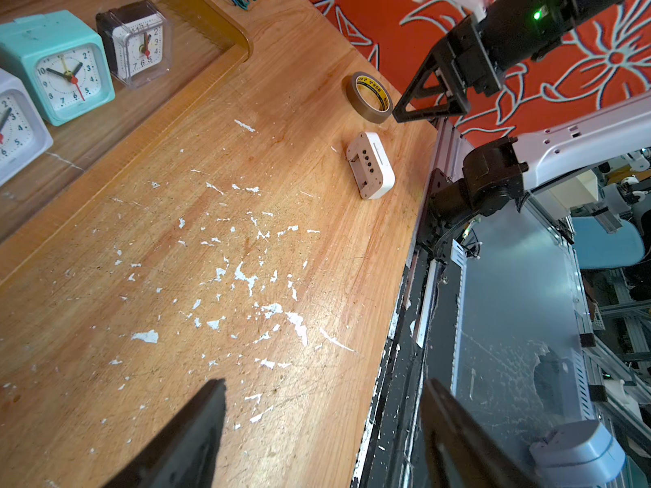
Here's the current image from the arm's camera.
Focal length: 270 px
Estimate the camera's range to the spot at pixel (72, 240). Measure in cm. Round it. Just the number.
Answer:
22
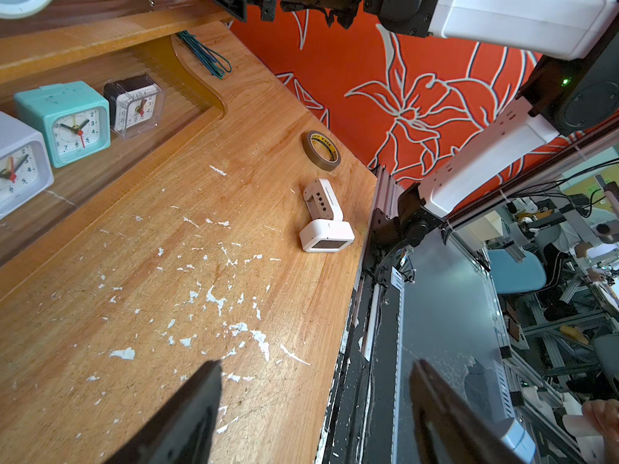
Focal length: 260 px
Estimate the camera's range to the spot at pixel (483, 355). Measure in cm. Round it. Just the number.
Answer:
63
